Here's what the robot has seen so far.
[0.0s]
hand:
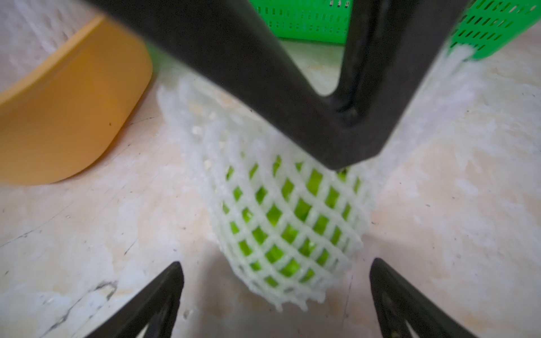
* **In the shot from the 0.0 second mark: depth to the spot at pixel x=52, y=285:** 10.8cm
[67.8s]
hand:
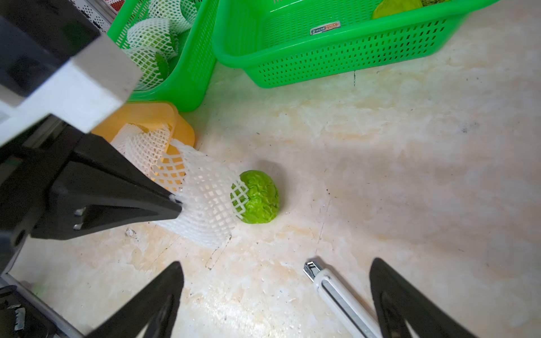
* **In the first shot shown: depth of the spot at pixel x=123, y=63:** 13.7cm
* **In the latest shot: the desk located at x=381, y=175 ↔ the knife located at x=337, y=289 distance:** 14.3cm
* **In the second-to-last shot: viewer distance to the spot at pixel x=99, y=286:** 10.8cm
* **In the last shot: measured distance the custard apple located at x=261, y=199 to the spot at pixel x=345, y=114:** 18.0cm
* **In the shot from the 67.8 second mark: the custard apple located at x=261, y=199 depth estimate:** 23.5cm
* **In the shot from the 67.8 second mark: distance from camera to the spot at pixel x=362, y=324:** 20.1cm
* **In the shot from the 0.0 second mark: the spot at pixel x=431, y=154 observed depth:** 16.0cm
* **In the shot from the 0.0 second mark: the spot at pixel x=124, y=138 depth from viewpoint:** 15.5cm
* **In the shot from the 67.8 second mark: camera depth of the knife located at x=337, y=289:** 21.6cm
